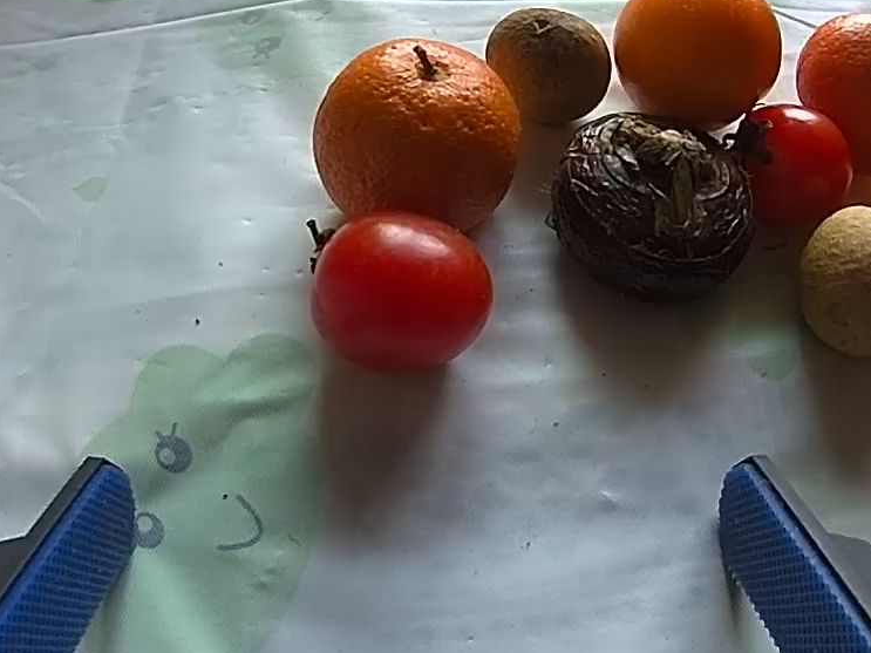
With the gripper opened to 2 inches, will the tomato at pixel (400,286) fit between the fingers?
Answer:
Yep.
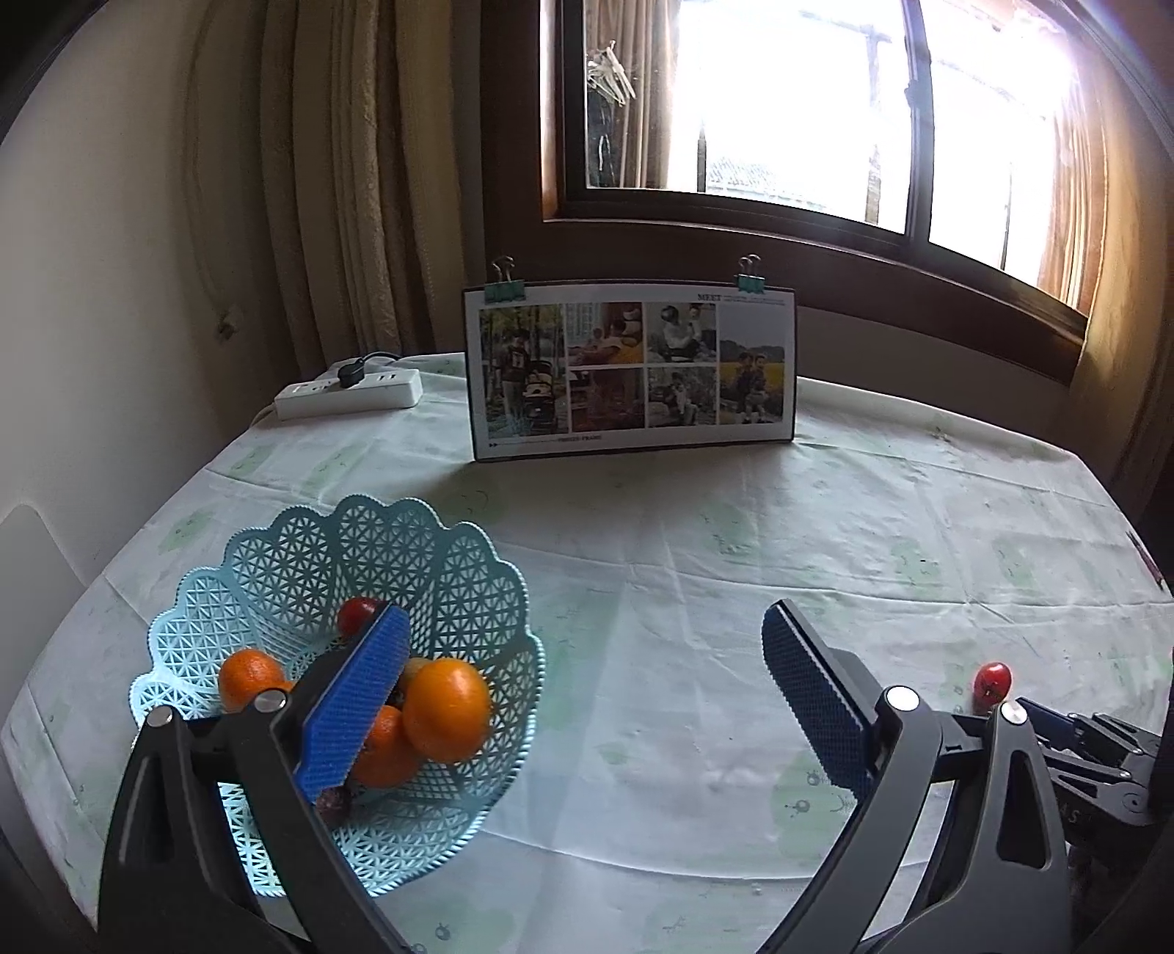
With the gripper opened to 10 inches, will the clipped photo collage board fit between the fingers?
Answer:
Yep.
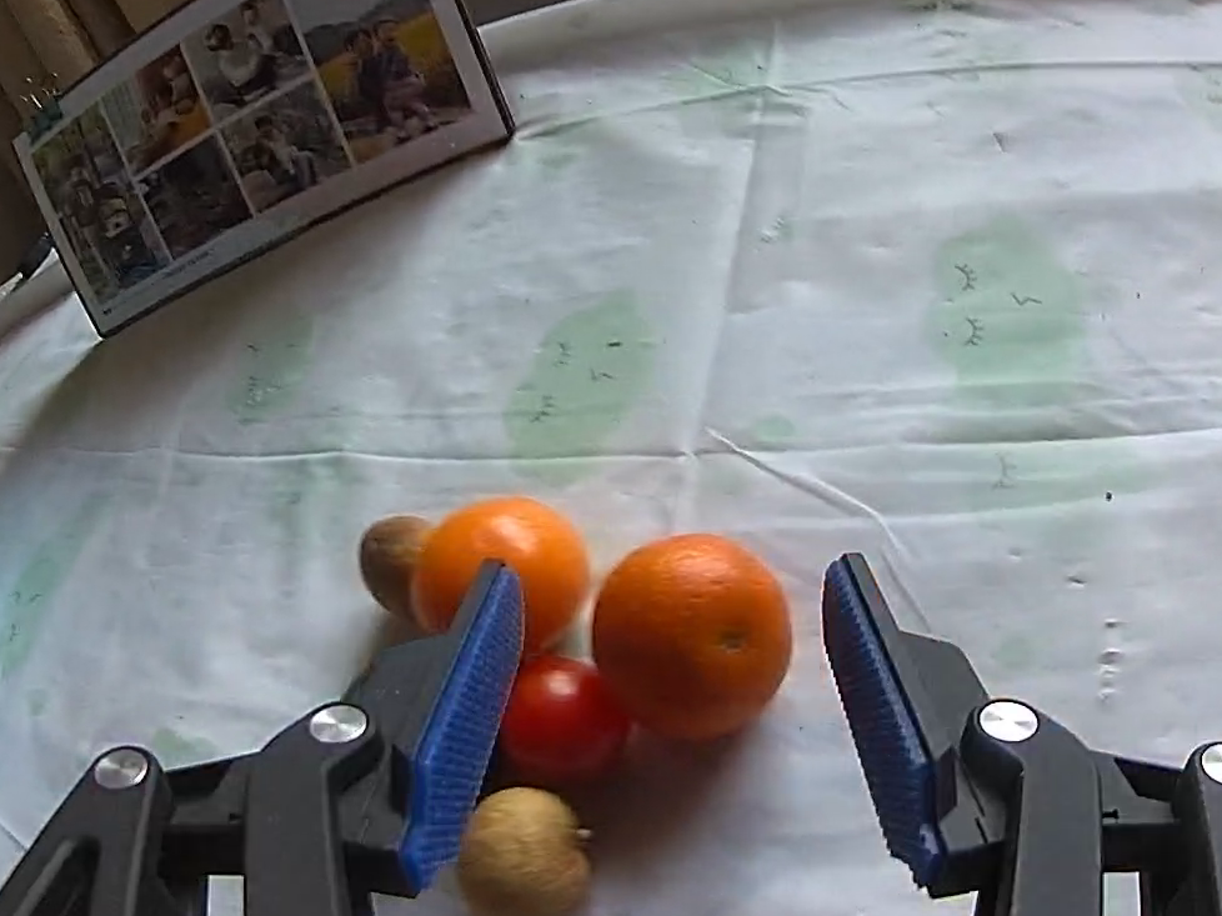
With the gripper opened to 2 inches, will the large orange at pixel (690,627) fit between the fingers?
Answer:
Yep.
